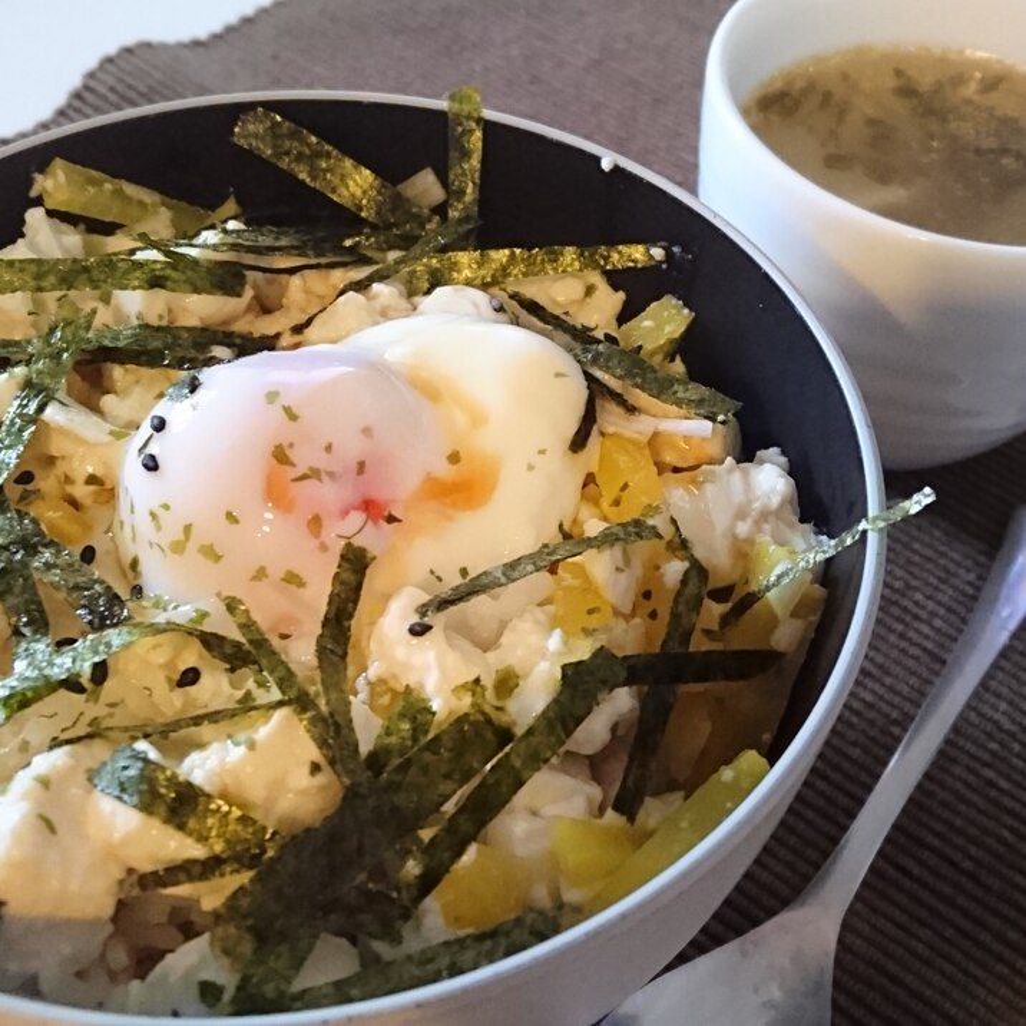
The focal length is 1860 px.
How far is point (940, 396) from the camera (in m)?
0.291
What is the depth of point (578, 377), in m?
0.260
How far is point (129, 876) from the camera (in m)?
0.215
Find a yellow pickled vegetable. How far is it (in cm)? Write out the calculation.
Location: (684, 827)
Opposite edges: (589, 913), (763, 758)
Size in the image = sqrt((763 - 589)^2 + (913 - 758)^2) = 233 px
Physical size: about 2.7 cm
Distance from the camera = focal length * physical size / size in the image = 1860 * 2.7 / 233 = 21.6 cm
